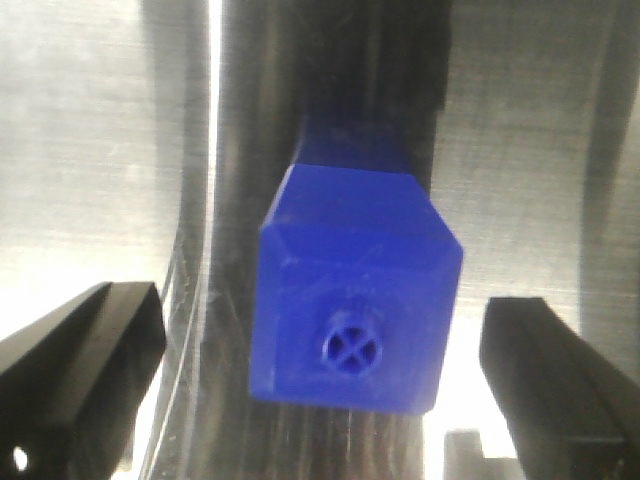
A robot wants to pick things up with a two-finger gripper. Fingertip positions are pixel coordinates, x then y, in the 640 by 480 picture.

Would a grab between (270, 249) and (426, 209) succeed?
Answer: No

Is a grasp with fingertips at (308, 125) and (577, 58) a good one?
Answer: No

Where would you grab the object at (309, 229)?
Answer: [[220, 268], [479, 288]]

